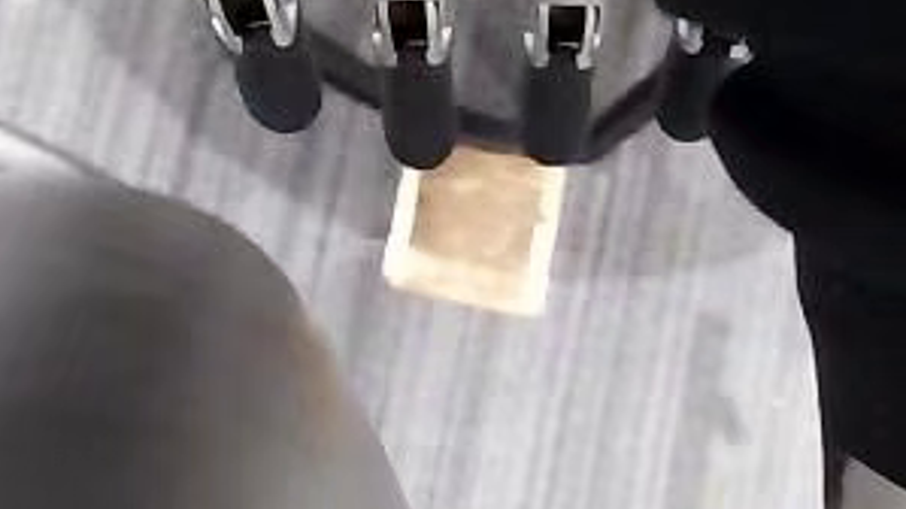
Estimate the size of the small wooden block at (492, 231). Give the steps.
Actual size ≈ 11.4 cm
Endpoints: (396, 213), (554, 243)
Size in the image = sqrt((554 - 396)^2 + (243 - 213)^2) = 161 px
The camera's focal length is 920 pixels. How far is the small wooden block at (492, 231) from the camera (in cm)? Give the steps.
Depth = focal length * actual size / size in the image = 920 * 11.4 / 161 = 65.1 cm
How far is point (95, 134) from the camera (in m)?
0.58
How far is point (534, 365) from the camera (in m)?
0.66
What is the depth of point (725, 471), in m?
0.70
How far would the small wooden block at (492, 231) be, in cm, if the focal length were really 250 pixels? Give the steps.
Depth = focal length * actual size / size in the image = 250 * 11.4 / 161 = 17.7 cm
